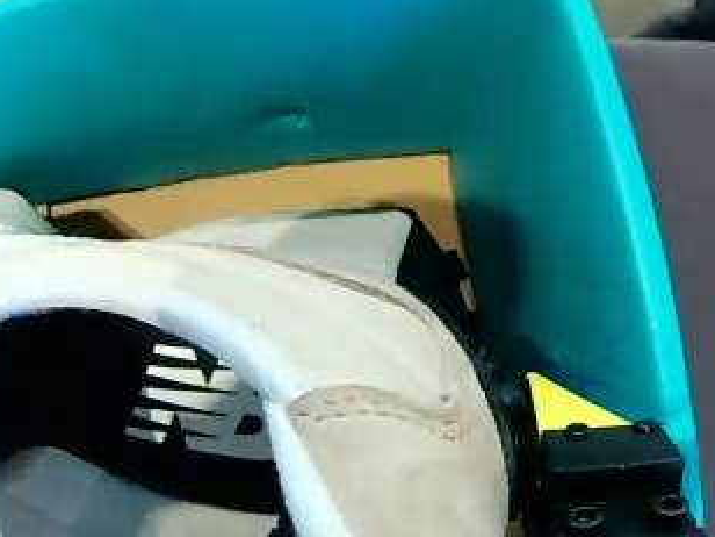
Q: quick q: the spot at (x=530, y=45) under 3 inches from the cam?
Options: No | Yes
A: No
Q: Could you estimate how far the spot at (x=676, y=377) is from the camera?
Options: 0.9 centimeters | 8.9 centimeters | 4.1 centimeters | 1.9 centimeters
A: 8.9 centimeters
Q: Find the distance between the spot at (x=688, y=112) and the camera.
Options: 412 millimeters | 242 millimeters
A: 242 millimeters
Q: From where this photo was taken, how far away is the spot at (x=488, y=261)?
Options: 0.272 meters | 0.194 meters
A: 0.194 meters
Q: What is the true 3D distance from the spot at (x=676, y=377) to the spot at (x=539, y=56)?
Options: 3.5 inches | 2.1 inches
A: 3.5 inches
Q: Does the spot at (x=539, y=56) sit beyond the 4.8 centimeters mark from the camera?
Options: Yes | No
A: Yes
